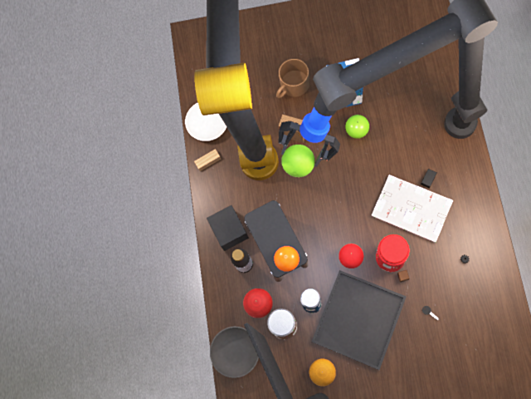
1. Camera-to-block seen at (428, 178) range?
roughly 1.97 m
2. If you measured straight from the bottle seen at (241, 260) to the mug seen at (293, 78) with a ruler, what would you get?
roughly 0.62 m
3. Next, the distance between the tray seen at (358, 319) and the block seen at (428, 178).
roughly 0.45 m
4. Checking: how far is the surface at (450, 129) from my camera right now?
roughly 1.99 m
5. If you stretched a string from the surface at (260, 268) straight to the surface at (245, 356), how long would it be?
roughly 0.25 m
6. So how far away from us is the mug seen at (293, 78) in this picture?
roughly 2.11 m
